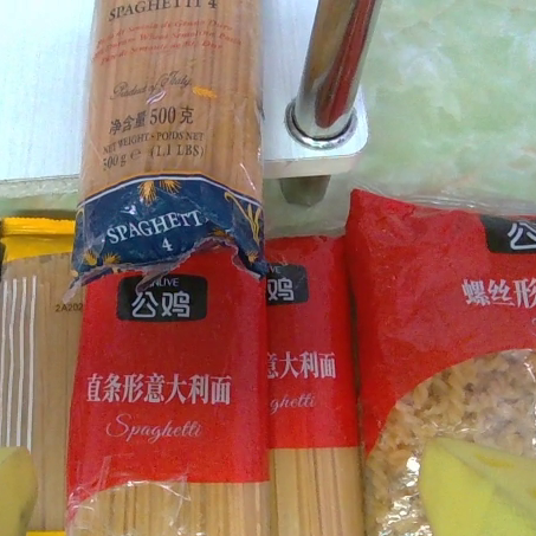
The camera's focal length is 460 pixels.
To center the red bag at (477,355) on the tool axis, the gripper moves 11 centimeters right and 4 centimeters down.
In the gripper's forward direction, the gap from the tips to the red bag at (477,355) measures 9 centimeters.
